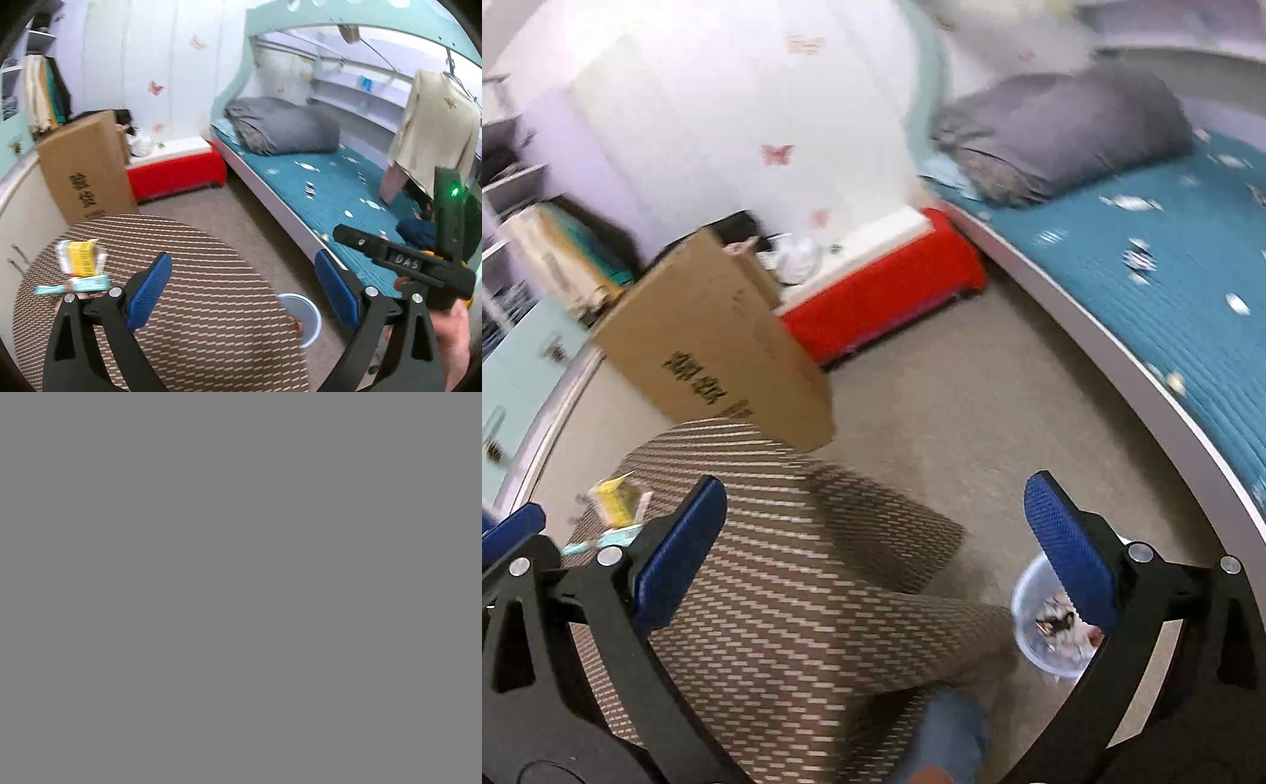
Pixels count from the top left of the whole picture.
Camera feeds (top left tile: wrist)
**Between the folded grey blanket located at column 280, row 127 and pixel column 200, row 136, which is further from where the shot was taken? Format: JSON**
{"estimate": "pixel column 200, row 136"}

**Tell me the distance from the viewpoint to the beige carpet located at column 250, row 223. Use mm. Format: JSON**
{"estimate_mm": 1316}

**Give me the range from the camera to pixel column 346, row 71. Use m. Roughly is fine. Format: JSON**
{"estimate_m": 1.26}

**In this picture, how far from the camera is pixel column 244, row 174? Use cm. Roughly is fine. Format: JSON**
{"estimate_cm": 123}

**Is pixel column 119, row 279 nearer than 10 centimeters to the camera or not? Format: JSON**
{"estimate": false}

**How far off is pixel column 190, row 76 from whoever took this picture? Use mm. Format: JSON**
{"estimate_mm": 1216}

